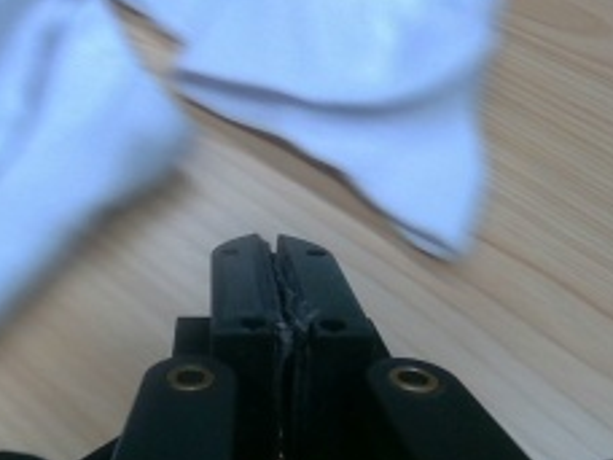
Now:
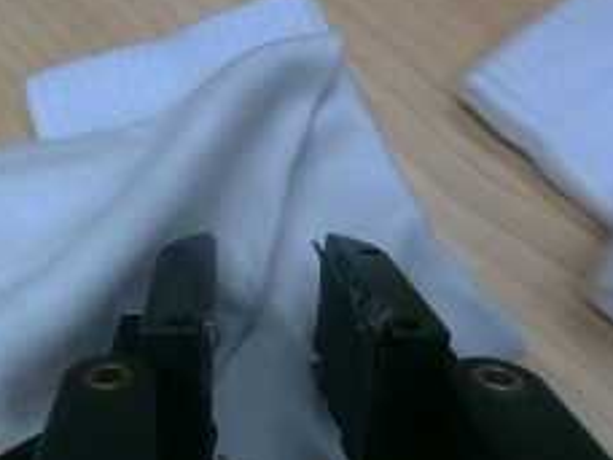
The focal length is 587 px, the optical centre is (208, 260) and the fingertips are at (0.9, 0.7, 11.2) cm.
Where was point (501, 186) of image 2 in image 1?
[140, 42]
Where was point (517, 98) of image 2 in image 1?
out of view
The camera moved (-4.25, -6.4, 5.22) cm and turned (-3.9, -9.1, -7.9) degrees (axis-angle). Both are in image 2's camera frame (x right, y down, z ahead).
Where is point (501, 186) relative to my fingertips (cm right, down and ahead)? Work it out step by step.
Same point in image 1: (140, 42)
Lens distortion: small
With the camera's turn undone = (140, 42) rotated by (3.9, 9.1, 7.9) degrees = (267, -5)
Shift in x = 267 - 501 = -234 px
Pixels from centre = 267 - 208 = 59 px
Depth = (focal length · move right - pixels from centre · move ahead) / shift = (587 · (-4.25) - 59 · 5.22) / (-234) = (-2494.75 - 307.98) / (-234) = -2802.73 / (-234) = 12.0 cm
Right of the camera = (x - centre x) · depth / focal length = (501 - 208) · 12.0 / 587 = 6.0 cm
Down from the camera = (y - centre y) · depth / focal length = (186 - 260) · 12.0 / 587 = -1.5 cm
Offset = (right, down, depth) - fingertips = (6.0, -1.5, 12.0) - (0.9, 0.7, 11.2) = (5.1, -2.2, 0.8) cm
Is that point where the fingertips would close? no
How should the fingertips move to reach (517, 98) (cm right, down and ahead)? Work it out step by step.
Same point in image 1: out of view, so can't triangulate
Depth by eye ≈ 12.2 cm
Right of the camera = (x - centre x) · depth / focal length = (517 - 208) · 12.2 / 587 = 6.4 cm
Down from the camera = (y - centre y) · depth / focal length = (98 - 260) · 12.2 / 587 = -3.4 cm
Offset = (right, down, depth) - fingertips = (6.4, -3.4, 12.2) - (0.9, 0.7, 11.2) = (5.5, -4.1, 1.0) cm
Is that point where the fingertips would close? no
